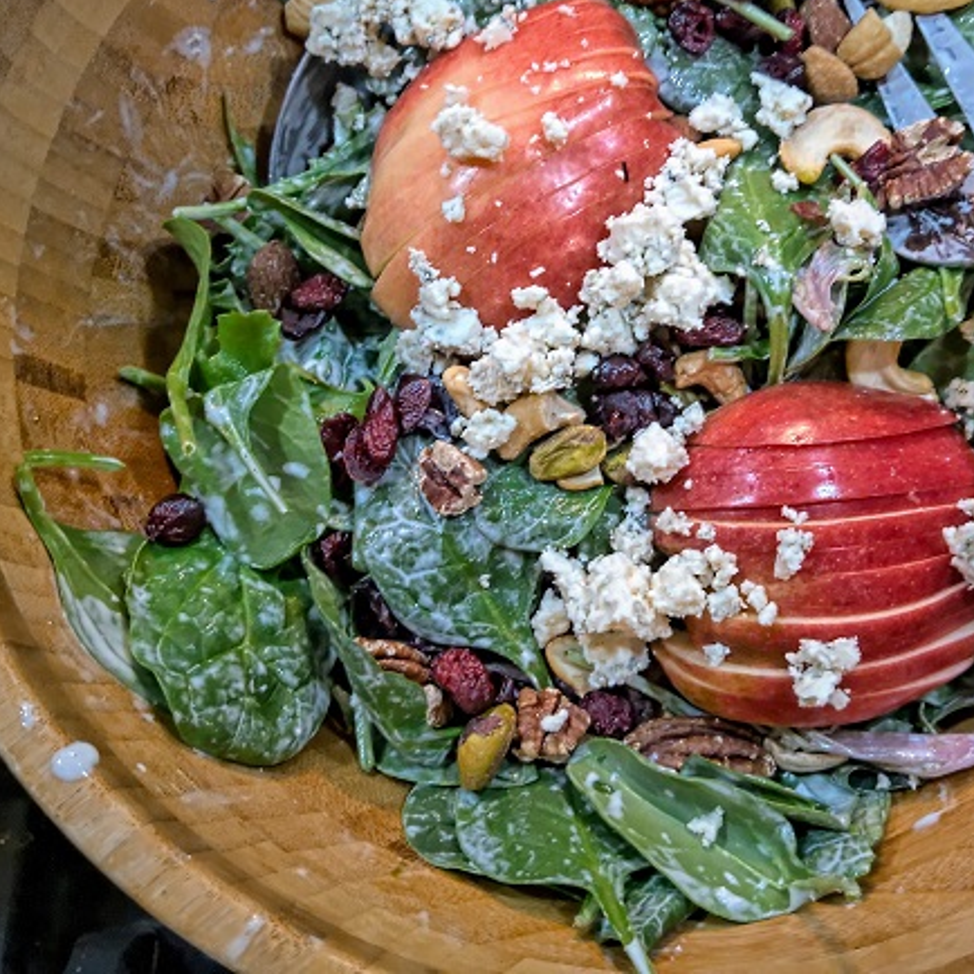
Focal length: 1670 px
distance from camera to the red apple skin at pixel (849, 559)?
About 12.9 in
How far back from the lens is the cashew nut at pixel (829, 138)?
About 14.0 in
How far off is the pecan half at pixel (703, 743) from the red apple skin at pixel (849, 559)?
About 1.9 in
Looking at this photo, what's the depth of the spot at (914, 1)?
About 14.4 in
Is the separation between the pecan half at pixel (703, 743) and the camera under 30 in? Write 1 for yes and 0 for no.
1
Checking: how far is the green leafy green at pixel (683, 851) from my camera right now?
About 12.7 in
